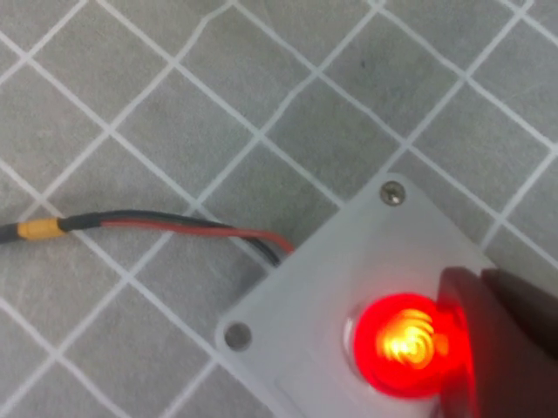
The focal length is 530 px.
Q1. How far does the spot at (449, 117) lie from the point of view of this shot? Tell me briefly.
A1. From the lens, the spot at (449, 117) is about 9.0 in away.

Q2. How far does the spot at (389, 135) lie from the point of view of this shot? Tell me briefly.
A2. From the lens, the spot at (389, 135) is about 9.0 in away.

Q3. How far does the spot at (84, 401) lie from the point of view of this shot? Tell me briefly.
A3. From the lens, the spot at (84, 401) is about 8.3 in away.

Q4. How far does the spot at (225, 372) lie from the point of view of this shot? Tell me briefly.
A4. From the lens, the spot at (225, 372) is about 8.4 in away.

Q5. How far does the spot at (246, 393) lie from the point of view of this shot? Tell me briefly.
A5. From the lens, the spot at (246, 393) is about 8.3 in away.

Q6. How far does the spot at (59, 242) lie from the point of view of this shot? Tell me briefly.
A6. From the lens, the spot at (59, 242) is about 8.7 in away.

